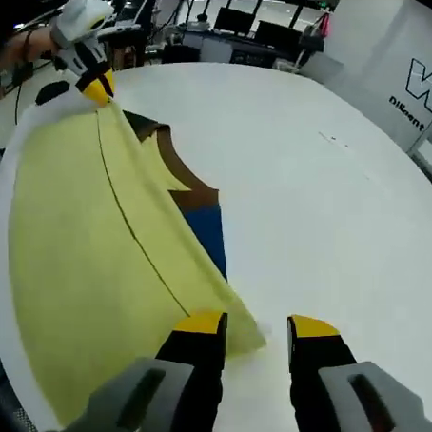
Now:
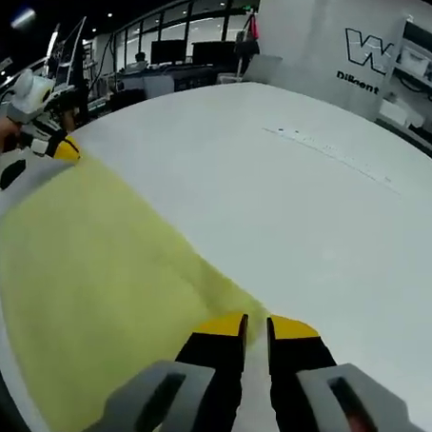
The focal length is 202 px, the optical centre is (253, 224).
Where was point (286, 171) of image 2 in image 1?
[331, 179]
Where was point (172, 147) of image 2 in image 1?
[232, 117]
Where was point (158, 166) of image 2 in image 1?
[216, 131]
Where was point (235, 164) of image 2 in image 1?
[289, 156]
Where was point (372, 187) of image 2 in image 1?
[396, 220]
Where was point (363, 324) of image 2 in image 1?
[362, 335]
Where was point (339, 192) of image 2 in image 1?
[370, 214]
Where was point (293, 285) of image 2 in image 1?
[318, 283]
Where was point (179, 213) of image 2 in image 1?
[232, 185]
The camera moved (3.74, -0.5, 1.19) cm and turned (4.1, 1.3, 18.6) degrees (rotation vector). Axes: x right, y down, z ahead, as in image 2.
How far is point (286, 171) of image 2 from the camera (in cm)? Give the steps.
Same point in image 1: (331, 179)
Lens distortion: too large to triangulate
Estimated depth ≈ 26.0 cm
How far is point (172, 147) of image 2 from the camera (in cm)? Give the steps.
Same point in image 1: (232, 117)
Lens distortion: too large to triangulate
Estimated depth ≈ 27.5 cm
